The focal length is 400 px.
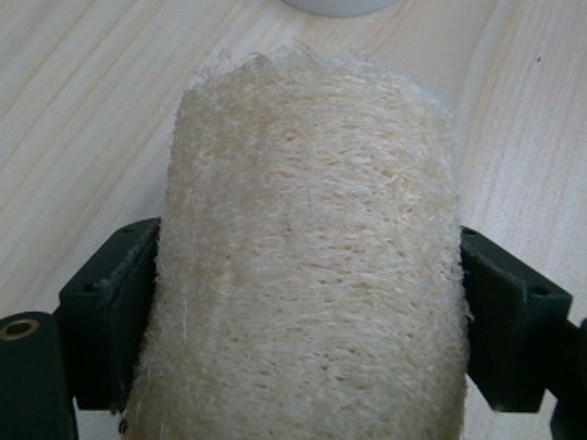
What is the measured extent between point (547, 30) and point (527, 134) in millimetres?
46

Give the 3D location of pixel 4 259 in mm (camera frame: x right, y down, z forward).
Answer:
(-91, 12, 117)

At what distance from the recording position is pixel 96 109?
0.445 feet

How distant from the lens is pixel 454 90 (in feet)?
0.473

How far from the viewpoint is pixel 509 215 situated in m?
0.131

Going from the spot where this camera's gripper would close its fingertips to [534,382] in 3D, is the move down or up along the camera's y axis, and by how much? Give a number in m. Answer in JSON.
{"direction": "down", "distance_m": 0.020}

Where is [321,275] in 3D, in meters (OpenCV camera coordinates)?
(0.004, 0.008, 0.055)

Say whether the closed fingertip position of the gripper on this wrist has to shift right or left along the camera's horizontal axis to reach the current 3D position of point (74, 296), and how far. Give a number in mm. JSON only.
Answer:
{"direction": "left", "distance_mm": 34}

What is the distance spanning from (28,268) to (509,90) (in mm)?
171

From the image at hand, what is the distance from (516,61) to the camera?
15.0cm

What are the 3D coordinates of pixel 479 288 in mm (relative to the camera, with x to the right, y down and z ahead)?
(34, 13, 77)

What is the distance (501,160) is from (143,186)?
0.118 meters

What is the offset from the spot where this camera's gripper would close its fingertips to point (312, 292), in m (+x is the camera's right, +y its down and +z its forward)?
(0.004, 0.002, -0.060)

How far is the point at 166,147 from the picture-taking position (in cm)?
13.2

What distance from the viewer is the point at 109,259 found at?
70mm

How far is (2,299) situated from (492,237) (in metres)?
0.152

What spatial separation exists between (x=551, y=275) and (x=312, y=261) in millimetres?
102

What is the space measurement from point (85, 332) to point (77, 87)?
0.112 metres

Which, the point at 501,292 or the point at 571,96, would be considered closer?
the point at 501,292

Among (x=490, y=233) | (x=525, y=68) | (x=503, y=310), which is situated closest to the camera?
(x=503, y=310)

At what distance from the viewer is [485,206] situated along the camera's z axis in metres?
0.131

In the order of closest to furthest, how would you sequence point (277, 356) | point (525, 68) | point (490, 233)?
point (277, 356)
point (490, 233)
point (525, 68)

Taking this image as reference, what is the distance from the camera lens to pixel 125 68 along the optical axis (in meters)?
0.141

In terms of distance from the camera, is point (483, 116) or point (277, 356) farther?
point (483, 116)

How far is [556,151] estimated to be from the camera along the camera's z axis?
139mm

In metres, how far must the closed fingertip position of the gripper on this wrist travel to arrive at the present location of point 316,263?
0.059

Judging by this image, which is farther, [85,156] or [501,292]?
[85,156]
